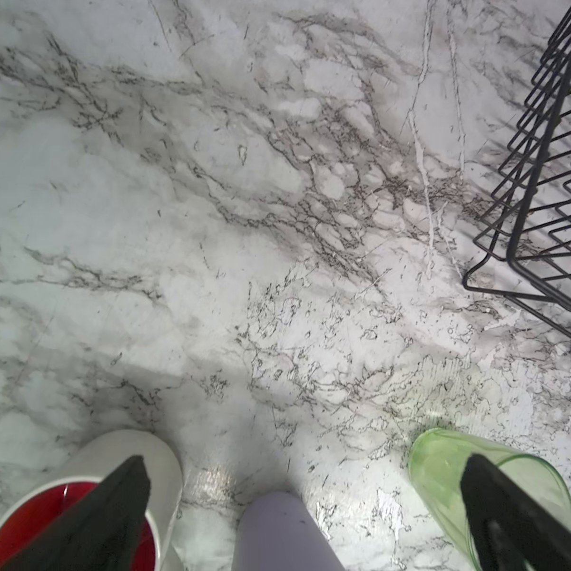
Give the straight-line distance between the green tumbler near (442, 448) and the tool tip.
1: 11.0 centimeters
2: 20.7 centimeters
2
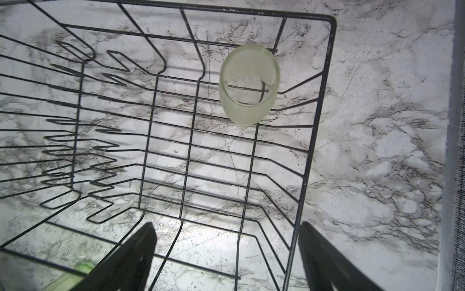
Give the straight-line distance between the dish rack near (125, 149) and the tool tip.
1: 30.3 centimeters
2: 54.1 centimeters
1
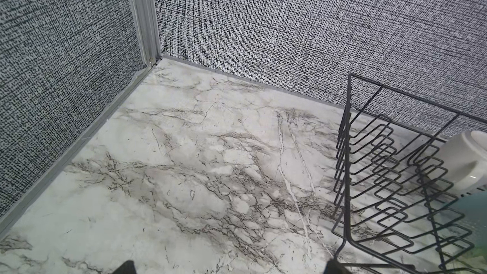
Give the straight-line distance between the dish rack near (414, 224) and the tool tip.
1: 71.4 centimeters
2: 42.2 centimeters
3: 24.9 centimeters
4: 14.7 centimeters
2
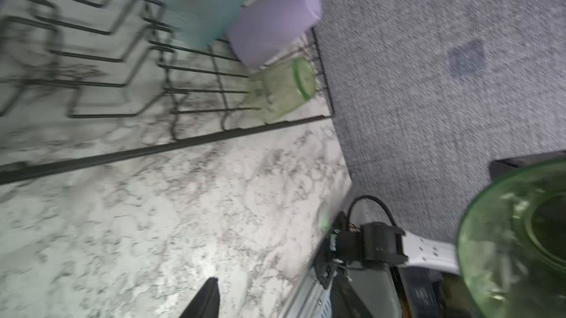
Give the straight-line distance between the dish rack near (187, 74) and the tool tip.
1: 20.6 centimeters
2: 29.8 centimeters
2
